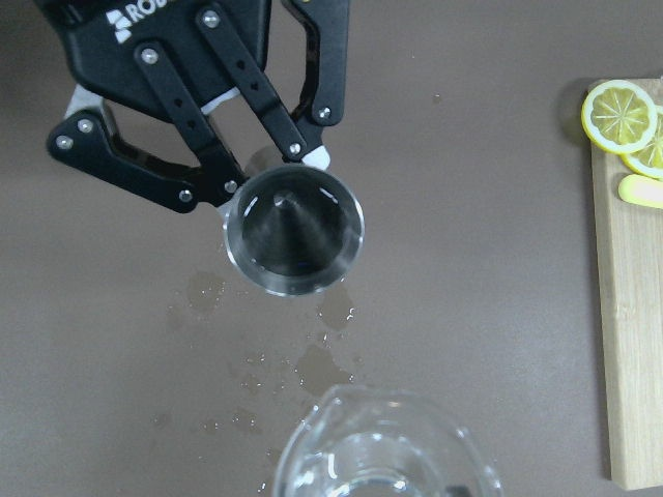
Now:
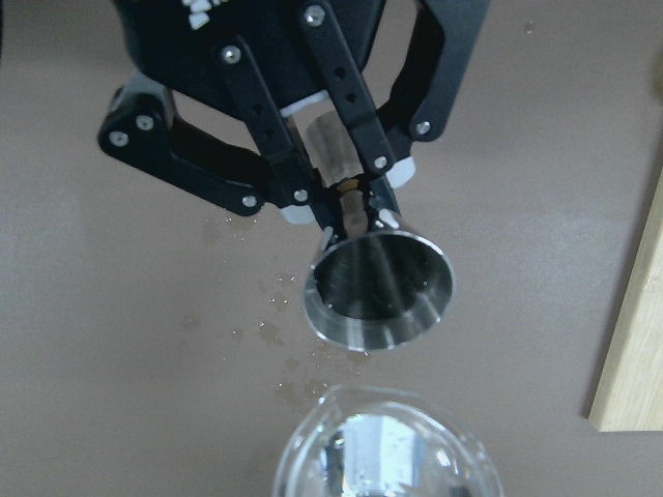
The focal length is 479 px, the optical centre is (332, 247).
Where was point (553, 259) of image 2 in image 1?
[519, 302]
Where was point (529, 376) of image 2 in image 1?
[532, 436]
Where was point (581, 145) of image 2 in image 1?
[512, 191]
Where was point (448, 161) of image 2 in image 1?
[393, 220]
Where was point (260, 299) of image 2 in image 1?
[231, 384]
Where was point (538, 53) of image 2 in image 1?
[450, 119]
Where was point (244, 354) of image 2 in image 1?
[221, 450]
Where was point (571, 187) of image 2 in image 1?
[515, 230]
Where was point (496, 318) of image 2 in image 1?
[479, 373]
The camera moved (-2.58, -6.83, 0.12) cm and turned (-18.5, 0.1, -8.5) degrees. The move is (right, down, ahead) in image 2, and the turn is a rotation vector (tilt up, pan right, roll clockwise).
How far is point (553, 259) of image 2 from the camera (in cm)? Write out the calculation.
Match in image 1: (519, 302)
Lens distortion: small
With the camera's turn undone = (519, 302) rotated by (18.5, -0.1, 8.5) degrees = (521, 174)
Parallax in y = 174 - 259 = -85 px
Pixels from centre = 174 - 247 = -73 px
Depth = (focal length * move down - pixels from centre * move ahead) / parallax = (479 * (-6.83) - (-73) * 0.12) / (-85) = (-3271.57 - (-8.76)) / (-85) = -3262.81 / (-85) = 38.4 cm
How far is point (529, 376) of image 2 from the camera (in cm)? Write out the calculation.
Match in image 1: (532, 436)
Lens distortion: small
With the camera's turn undone = (532, 436) rotated by (18.5, -0.1, 8.5) degrees = (499, 297)
Parallax in y = 297 - 376 = -79 px
Pixels from centre = 297 - 247 = 50 px
Depth = (focal length * move down - pixels from centre * move ahead) / parallax = (479 * (-6.83) - 50 * 0.12) / (-79) = (-3271.57 - 6) / (-79) = -3277.57 / (-79) = 41.5 cm
